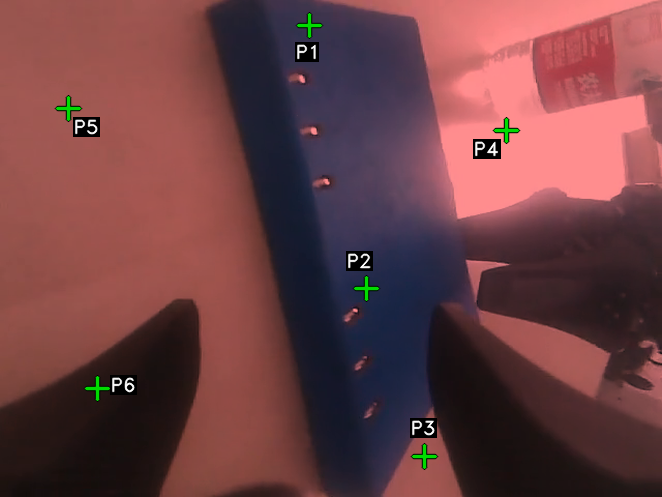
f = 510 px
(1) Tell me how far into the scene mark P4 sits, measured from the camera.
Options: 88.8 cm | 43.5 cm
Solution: 43.5 cm
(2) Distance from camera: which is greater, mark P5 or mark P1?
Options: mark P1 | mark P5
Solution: mark P1
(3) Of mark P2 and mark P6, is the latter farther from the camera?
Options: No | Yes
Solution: No
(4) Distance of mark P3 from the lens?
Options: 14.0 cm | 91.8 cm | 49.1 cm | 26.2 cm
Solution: 26.2 cm
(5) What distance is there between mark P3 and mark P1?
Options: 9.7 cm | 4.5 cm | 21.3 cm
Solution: 21.3 cm
